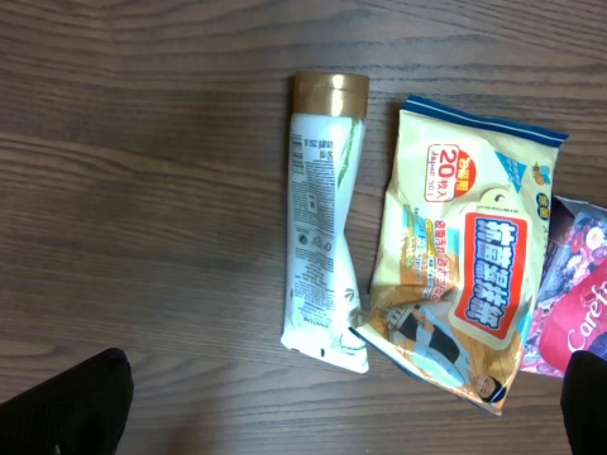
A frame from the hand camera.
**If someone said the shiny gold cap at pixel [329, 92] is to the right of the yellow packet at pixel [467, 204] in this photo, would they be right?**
no

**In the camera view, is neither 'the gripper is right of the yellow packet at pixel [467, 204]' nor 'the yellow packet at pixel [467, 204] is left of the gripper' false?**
no

